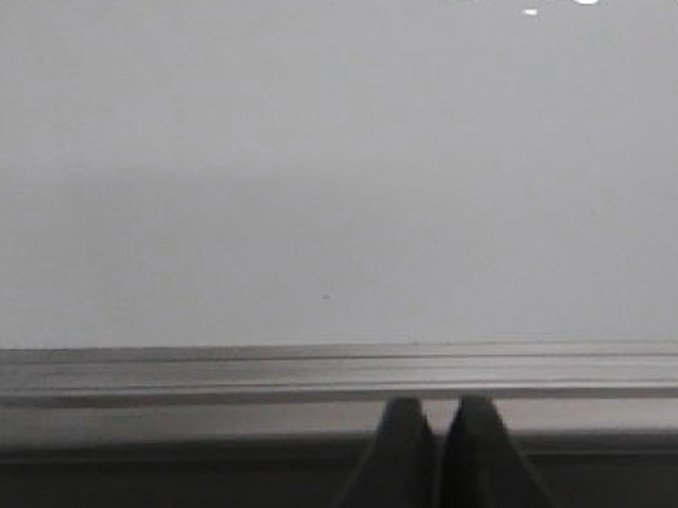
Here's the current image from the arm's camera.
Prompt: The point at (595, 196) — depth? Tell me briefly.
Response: 0.191 m, roughly.

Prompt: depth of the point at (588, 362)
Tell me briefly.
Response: That's 0.186 m.

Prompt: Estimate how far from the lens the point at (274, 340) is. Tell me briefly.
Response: Close to 0.194 m.

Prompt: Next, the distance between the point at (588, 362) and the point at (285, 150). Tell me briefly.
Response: Close to 0.079 m.

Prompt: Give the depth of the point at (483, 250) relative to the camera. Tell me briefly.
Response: I'd say 0.192 m.

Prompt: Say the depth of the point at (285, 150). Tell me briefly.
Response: Looks like 0.199 m.

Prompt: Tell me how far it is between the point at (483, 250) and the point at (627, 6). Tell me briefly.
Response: 0.064 m

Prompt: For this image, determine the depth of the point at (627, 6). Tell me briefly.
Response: The camera is 0.195 m from the point at (627, 6).

